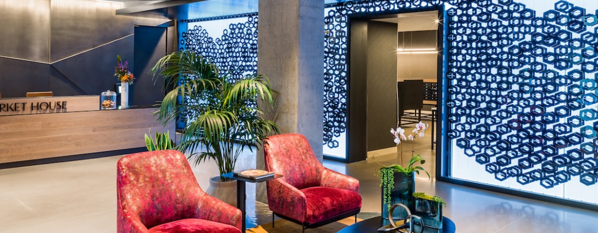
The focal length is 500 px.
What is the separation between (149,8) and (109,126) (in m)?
2.51

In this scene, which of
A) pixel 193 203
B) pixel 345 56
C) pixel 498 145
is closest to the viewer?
pixel 193 203

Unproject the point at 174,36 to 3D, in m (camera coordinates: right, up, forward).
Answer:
(-2.97, 1.92, 12.45)

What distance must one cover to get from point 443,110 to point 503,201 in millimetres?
1539

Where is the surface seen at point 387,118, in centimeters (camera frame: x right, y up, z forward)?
(163, -3, 919)

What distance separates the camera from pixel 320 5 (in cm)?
576

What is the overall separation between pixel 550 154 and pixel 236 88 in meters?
3.77

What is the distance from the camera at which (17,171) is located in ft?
25.8

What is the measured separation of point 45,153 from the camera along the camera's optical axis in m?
8.35

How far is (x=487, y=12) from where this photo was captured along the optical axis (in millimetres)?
6295

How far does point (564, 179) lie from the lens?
18.8ft

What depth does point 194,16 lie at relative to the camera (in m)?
11.5

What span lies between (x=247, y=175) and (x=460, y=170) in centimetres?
374

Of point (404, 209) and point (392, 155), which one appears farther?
point (392, 155)

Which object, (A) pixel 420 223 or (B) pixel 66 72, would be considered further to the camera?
(B) pixel 66 72

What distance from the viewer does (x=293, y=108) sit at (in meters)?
5.61

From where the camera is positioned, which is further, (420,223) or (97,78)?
(97,78)

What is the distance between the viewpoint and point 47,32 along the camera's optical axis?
10.7 meters

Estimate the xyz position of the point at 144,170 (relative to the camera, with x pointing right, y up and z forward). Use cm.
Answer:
(-113, -40, 382)

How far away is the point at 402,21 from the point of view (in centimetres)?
1167

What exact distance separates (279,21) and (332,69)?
2943 millimetres

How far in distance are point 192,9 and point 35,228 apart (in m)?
5.79

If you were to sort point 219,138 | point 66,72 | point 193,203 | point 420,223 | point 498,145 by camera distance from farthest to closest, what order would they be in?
point 66,72, point 498,145, point 219,138, point 193,203, point 420,223
